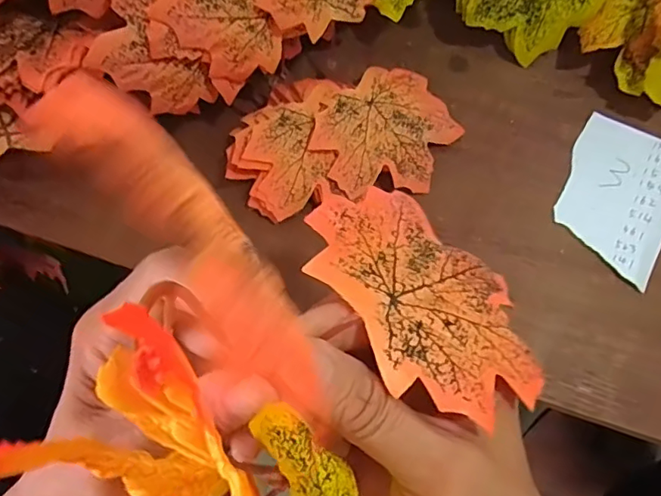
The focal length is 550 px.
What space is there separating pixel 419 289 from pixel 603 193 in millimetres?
211

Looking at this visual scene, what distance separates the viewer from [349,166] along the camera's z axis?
1.052 ft

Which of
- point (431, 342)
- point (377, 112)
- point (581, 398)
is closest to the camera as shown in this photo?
point (431, 342)

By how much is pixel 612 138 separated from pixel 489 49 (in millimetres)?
99

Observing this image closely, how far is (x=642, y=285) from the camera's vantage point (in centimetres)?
31.8

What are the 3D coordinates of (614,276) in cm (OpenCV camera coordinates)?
(16.6, 1.7, 31.9)

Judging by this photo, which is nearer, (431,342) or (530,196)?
(431,342)

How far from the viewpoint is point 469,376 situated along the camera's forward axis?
0.526 ft

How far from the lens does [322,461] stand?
0.513 feet

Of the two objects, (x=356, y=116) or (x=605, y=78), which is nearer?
(x=356, y=116)

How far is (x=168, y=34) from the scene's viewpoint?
0.944 feet

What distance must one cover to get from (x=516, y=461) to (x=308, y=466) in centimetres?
6.4

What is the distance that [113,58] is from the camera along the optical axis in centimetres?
28.5

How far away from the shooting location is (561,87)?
0.362 metres

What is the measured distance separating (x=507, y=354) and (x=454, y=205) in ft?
0.566

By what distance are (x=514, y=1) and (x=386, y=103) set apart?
10.3cm

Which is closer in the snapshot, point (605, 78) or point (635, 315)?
point (635, 315)

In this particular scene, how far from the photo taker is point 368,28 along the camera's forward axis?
37.5 cm

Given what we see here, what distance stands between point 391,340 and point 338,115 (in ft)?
0.639

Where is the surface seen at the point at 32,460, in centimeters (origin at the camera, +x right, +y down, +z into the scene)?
(-6.4, 4.6, 11.8)

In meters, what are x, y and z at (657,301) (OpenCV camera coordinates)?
(0.190, 0.031, 0.318)

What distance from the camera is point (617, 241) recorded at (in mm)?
324

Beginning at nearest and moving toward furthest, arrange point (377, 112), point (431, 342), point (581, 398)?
point (431, 342), point (581, 398), point (377, 112)
